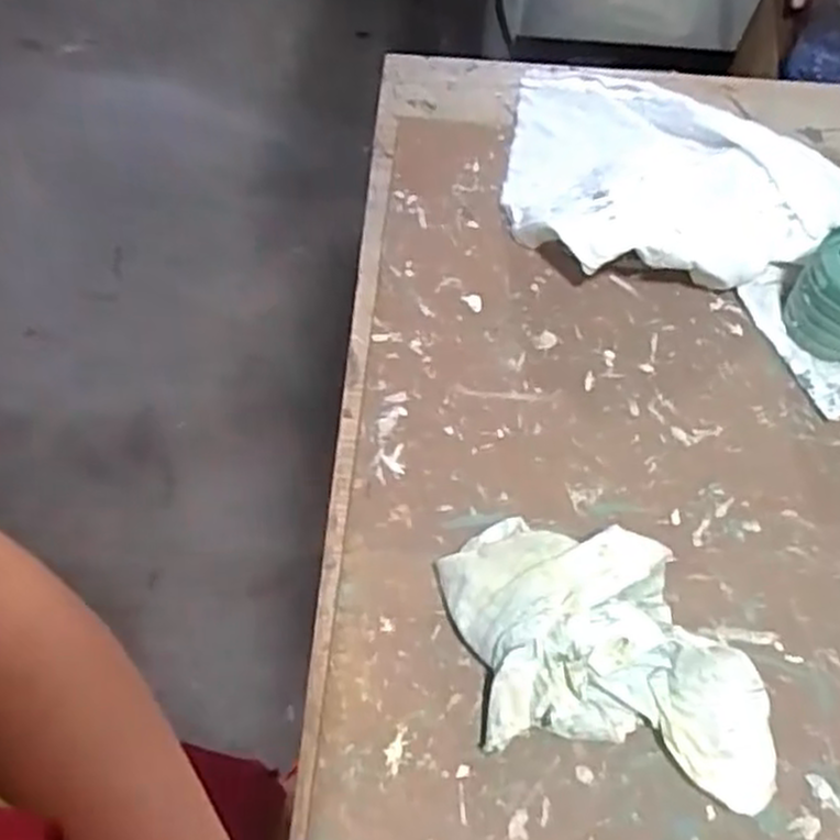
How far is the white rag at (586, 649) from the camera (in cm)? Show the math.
Edge pixels: (436, 563), (767, 805)
Actual size: about 20.8 cm
Size in pixels = sqrt((767 - 436)^2 + (805 - 563)^2) = 410 px
Focal length: about 860 px
Depth = focal length * actual size / size in pixels = 860 * 20.8 / 410 = 43.6 cm
